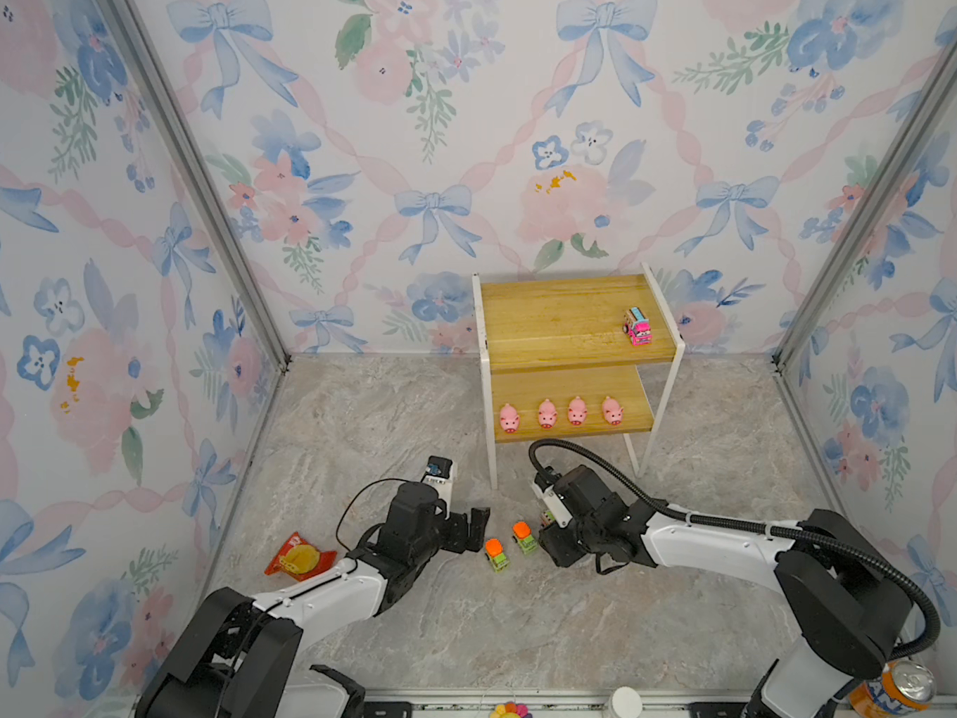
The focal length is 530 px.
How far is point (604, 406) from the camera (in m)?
0.908
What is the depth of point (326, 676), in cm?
66.6
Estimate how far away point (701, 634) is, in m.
0.846
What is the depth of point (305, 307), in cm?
115.8
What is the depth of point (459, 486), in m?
1.018
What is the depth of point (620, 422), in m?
0.894
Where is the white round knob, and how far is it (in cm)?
(624, 707), 70.8 cm
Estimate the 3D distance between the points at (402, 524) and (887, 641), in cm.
52.4
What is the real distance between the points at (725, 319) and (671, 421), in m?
0.277
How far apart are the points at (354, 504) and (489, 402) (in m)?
0.245
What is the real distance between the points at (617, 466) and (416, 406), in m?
0.440
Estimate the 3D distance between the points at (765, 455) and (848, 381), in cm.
21.5
